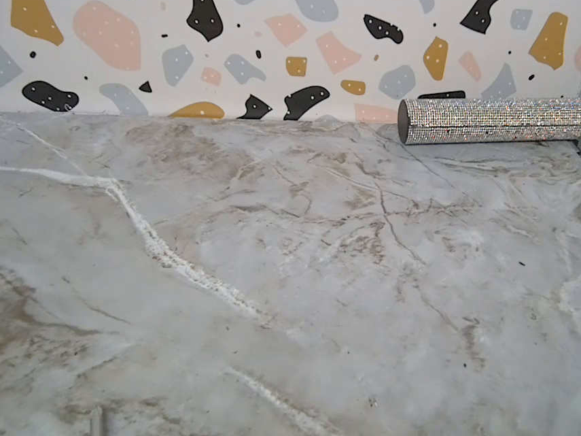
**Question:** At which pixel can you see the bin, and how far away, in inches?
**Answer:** No bin in view

**Question:** Locate a glittery silver cylinder and estimate the distance from the camera (inches).
**Answer:** (507, 121), 15.6 inches

**Question:** If I drew a straight line from the spot at (473, 156) to the spot at (556, 319), how long would it be (inches)? Just the number.
**Answer:** 7.4

**Question:** what is distance between the spot at (493, 200) and the spot at (272, 37)
Use inches. Just the number.
**Answer:** 10.3

